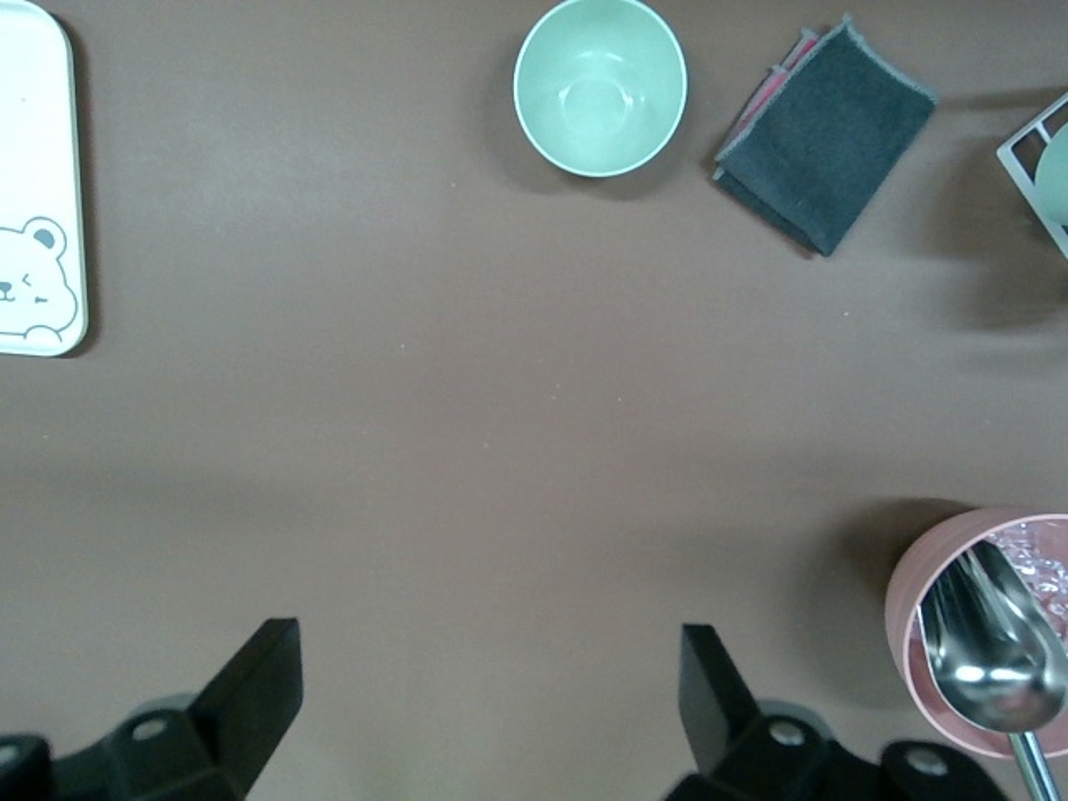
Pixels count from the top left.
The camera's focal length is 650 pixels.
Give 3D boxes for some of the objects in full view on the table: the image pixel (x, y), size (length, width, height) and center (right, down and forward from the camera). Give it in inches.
folded dark green cloth: [816, 141]; [5.9, 4.7, 1.1]; [8.6, -7.9, 19.2] in

